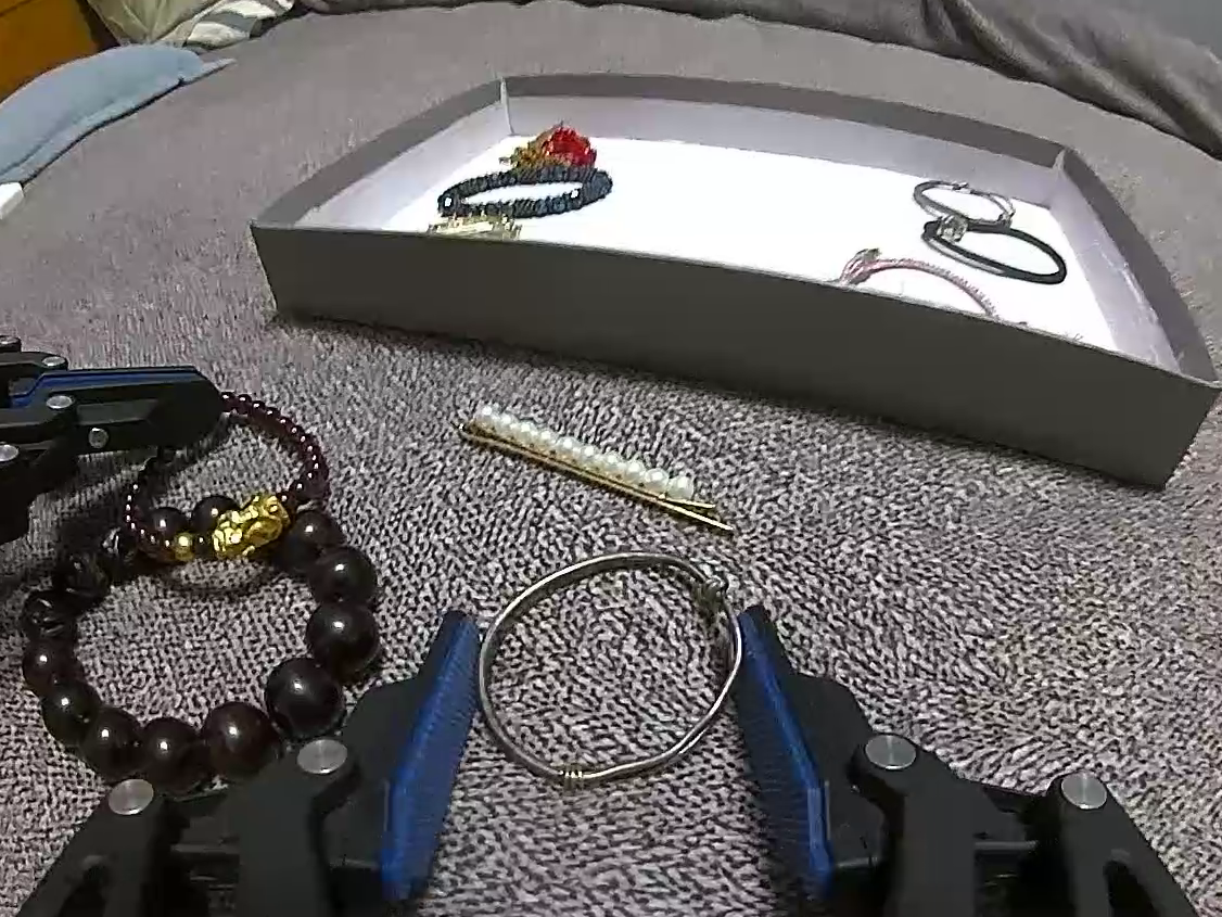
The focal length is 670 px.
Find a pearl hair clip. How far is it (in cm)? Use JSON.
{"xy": [520, 437], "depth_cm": 15.5}
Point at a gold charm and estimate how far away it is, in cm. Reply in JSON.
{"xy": [255, 525], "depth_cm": 12.8}
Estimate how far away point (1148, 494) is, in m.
0.132
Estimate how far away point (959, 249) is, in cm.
21.1
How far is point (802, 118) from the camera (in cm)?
27.3
